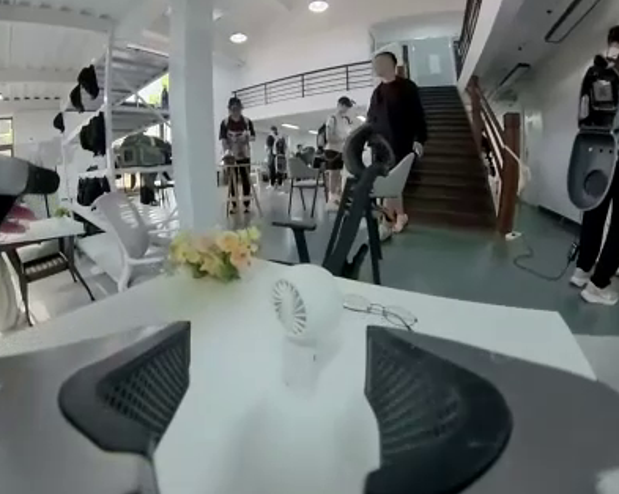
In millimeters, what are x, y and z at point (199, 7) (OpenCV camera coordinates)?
(-734, -1688, 1051)

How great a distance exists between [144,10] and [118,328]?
278.5cm

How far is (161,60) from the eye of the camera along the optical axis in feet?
3.99

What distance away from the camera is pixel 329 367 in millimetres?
295

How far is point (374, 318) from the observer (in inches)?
15.15

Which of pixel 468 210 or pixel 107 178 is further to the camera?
pixel 468 210

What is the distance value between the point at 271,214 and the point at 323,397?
316.3 cm

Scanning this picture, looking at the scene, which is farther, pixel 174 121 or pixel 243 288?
pixel 174 121

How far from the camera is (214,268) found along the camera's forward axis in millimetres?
472

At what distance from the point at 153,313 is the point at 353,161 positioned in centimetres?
62.6

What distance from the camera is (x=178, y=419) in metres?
0.20

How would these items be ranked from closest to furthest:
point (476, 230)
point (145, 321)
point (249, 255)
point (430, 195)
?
point (145, 321)
point (249, 255)
point (476, 230)
point (430, 195)

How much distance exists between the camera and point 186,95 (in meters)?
1.22

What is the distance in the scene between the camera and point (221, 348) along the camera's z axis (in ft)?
1.03

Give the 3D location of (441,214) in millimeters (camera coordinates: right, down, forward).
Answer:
(1619, -354, 2750)

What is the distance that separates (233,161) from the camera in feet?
9.60

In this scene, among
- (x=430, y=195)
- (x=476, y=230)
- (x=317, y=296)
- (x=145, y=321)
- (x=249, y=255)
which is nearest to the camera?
(x=317, y=296)

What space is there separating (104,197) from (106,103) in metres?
0.62

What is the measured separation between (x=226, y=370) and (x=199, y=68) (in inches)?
70.75

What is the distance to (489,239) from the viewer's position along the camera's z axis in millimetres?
2190

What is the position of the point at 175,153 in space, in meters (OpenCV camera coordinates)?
(-0.928, -0.641, 1.403)

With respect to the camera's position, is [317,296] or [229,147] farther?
[229,147]

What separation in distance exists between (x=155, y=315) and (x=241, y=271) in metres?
0.21
